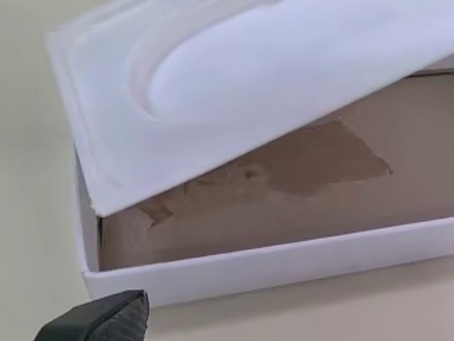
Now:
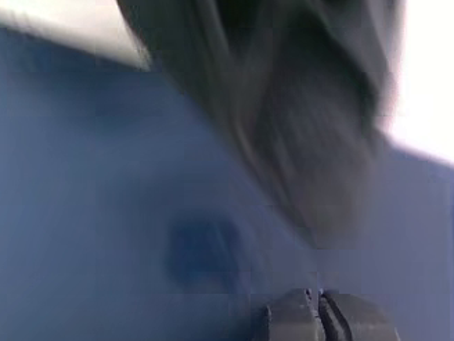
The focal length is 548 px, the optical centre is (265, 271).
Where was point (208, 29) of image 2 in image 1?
out of view
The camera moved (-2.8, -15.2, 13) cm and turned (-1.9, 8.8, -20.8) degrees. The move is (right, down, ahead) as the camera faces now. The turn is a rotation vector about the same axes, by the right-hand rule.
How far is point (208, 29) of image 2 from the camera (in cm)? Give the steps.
Same point in image 1: out of view, so can't triangulate
Depth by eye ~ 6.8 cm
